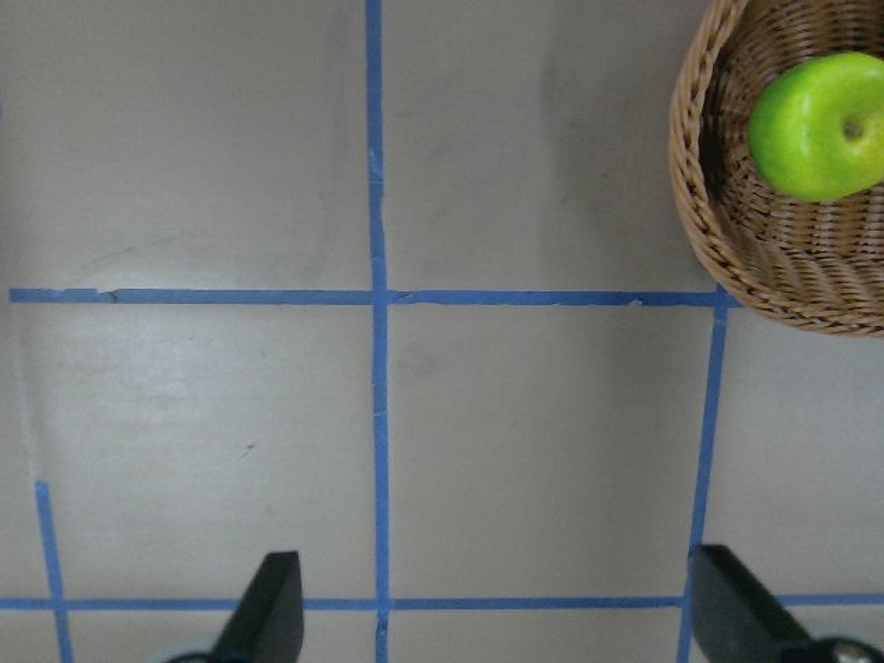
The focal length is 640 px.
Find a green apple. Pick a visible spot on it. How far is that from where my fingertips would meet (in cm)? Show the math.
Where the fingertips would meet: pixel (492, 562), depth ≈ 16.0 cm
Green apple: pixel (818, 118), depth ≈ 33.9 cm
Forward = object depth - fingertip depth = 33.9 - 16.0 = 17.9 cm
Right of the fingertips ≈ 18.6 cm
Down from the fingertips ≈ -17.1 cm
Straight-line distance = sqrt(forward^2 + right^2 + down^2) = sqrt(17.9^2 + 18.6^2 + (-17.1)^2) = 31.0 cm
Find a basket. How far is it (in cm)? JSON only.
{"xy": [803, 263], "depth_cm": 41.6}
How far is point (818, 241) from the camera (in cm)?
42.5
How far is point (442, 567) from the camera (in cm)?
48.3
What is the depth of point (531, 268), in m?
0.43
